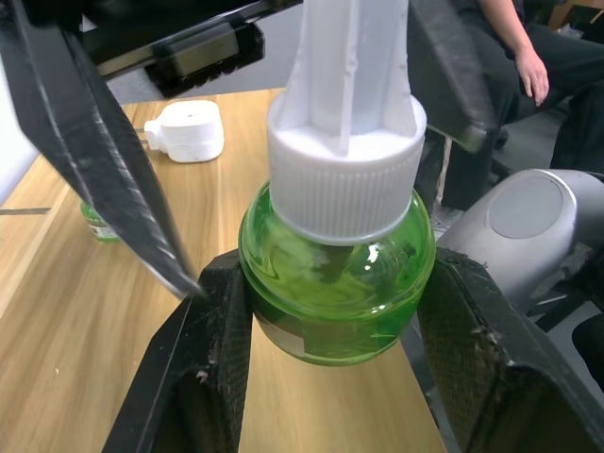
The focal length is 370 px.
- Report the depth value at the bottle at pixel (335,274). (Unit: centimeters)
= 6.7
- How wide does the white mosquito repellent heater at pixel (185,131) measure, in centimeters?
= 7.6
